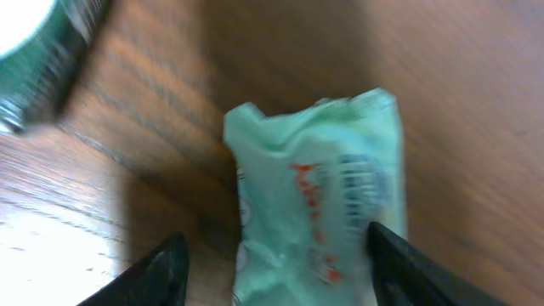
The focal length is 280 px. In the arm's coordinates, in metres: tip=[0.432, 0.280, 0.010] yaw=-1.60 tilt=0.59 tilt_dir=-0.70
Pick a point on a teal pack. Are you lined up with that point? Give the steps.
Teal pack: pixel (318, 155)
Going straight down, the gripper lands at: (268, 252)
Error right in the image ≈ 0.012 m
Error up in the image ≈ 0.033 m
Image right, in the arm's axes = (cos(yaw), sin(yaw)) = (cos(-1.60), sin(-1.60)) = (-0.029, -1.000)
Image up, in the arm's axes = (-sin(yaw), cos(yaw)) = (1.000, -0.029)
Move = error right · image right + error up · image up = 0.012 · (-0.029, -1.000) + 0.033 · (1.000, -0.029) = (0.033, -0.013) m
Target = tip + move = (0.432, 0.280) + (0.033, -0.013) = (0.465, 0.267) m
Length of the move = √(0.033² + (-0.013)²) = 0.035 m
Lined up (within 0.02 m)? 0.035 ≥ 0.02, so no
